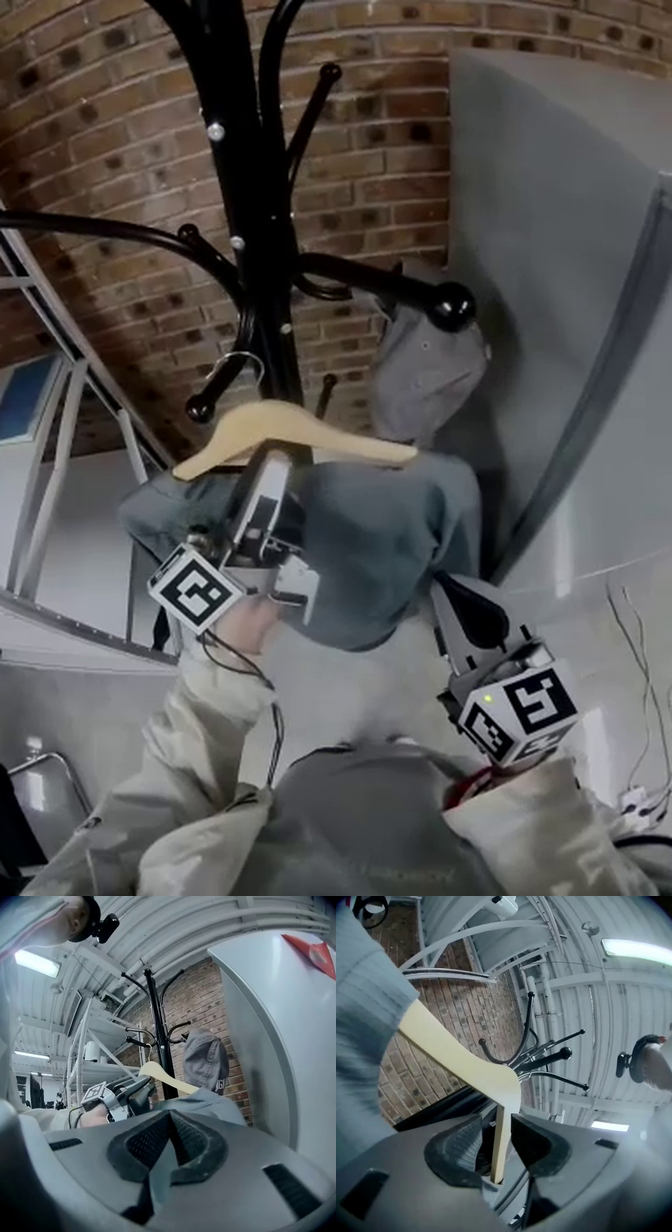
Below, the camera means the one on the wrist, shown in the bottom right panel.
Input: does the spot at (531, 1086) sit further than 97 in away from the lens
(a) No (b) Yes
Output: (a) No
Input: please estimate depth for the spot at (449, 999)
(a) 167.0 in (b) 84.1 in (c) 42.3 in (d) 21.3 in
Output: (d) 21.3 in
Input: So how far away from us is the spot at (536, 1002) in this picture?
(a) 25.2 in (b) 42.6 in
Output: (b) 42.6 in
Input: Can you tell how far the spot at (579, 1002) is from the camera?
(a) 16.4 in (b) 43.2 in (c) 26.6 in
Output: (b) 43.2 in
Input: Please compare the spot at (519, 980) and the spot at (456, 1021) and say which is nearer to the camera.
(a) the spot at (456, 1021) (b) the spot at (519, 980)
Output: (a) the spot at (456, 1021)
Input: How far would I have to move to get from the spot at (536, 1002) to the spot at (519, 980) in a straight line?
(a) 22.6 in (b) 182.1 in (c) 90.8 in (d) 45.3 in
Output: (a) 22.6 in
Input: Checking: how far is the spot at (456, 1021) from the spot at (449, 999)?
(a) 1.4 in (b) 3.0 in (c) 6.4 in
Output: (c) 6.4 in
